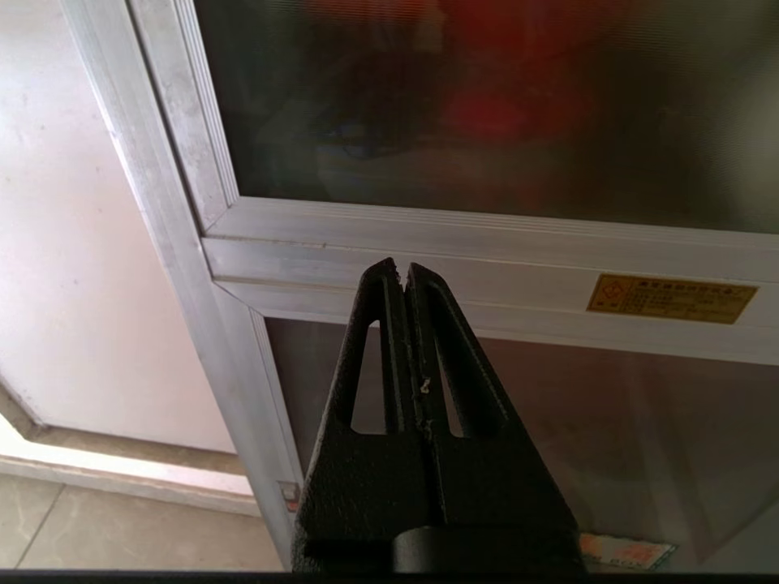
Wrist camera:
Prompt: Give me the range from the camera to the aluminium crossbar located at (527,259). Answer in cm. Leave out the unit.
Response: 33

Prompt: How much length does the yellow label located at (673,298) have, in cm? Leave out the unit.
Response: 9

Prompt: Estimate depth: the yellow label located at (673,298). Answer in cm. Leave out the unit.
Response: 33

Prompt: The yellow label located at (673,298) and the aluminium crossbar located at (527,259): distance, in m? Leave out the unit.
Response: 0.09

